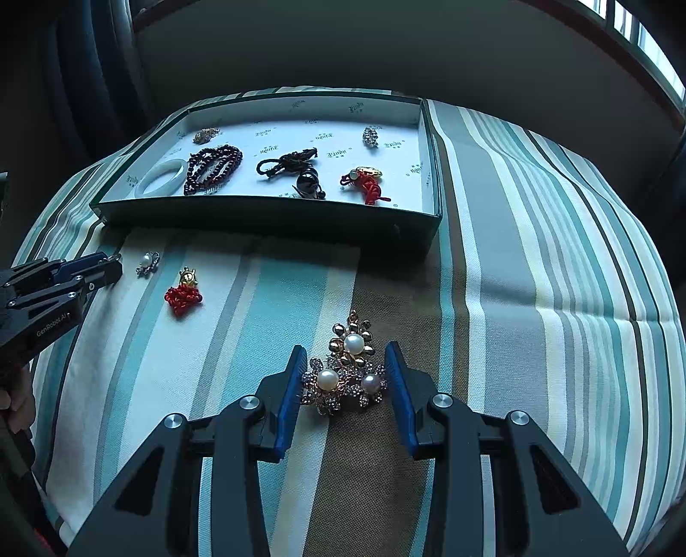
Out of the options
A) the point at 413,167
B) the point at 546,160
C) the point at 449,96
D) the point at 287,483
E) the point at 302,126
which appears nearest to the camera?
the point at 287,483

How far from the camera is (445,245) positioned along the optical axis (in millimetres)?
166

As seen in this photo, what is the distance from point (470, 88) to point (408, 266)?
67.7 centimetres

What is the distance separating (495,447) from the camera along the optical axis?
6.1 centimetres

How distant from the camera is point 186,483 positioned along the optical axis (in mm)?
48

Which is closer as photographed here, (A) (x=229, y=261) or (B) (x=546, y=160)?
(A) (x=229, y=261)

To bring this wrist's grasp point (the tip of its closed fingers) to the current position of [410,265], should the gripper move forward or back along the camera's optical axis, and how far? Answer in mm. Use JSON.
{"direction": "forward", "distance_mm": 28}

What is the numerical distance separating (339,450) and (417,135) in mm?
295

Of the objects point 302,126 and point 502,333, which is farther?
point 302,126

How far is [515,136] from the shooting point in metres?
0.32

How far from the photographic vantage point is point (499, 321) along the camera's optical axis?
0.14 metres

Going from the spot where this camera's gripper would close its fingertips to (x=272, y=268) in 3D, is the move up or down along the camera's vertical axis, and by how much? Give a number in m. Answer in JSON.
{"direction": "up", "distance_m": 0.049}

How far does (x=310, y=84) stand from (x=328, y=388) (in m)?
0.77

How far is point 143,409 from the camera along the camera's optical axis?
0.359 ft

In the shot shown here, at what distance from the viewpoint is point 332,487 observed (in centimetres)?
9.6

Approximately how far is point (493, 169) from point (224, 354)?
29.0 cm

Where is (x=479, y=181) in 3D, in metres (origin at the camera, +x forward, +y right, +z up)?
(0.211, 0.127, 0.101)

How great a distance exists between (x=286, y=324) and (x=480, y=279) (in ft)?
0.40

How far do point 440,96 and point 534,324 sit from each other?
68.3 cm

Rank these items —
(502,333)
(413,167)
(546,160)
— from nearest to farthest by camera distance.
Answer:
1. (502,333)
2. (413,167)
3. (546,160)

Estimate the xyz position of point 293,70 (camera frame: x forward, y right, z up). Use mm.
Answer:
(529, -144, 602)

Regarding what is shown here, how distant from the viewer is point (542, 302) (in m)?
0.14

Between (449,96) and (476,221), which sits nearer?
(476,221)

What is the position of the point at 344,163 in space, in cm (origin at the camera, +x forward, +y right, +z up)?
(21.5, -0.1, 11.1)

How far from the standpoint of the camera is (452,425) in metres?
0.07

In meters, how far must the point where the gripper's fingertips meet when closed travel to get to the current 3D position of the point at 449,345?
0.06

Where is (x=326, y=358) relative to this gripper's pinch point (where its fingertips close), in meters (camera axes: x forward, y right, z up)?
(0.001, -0.011, 0.001)
